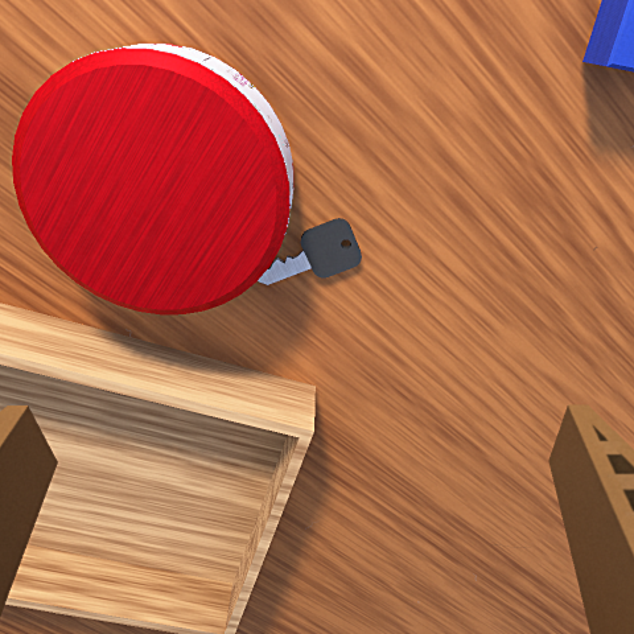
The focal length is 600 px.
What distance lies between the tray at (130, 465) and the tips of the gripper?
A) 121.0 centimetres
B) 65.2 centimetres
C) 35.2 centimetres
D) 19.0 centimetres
D)
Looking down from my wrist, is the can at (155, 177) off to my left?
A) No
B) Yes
B)
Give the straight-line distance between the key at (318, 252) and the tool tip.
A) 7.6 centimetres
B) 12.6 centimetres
B)
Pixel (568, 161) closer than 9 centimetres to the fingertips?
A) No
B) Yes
A)
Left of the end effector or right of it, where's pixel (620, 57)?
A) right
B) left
A)
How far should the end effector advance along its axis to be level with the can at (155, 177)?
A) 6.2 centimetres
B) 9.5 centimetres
B)
